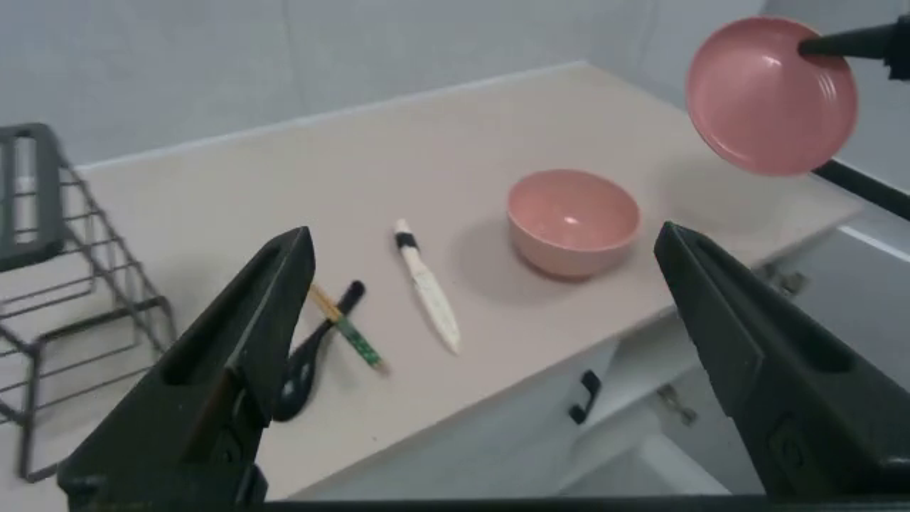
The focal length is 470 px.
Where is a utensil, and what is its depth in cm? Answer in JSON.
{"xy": [769, 97], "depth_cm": 49.0}
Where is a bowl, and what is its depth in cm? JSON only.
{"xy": [573, 211], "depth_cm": 56.4}
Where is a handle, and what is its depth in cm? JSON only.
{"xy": [592, 381], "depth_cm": 55.6}
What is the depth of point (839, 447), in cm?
6.9
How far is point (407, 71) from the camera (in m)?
0.82
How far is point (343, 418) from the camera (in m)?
0.40
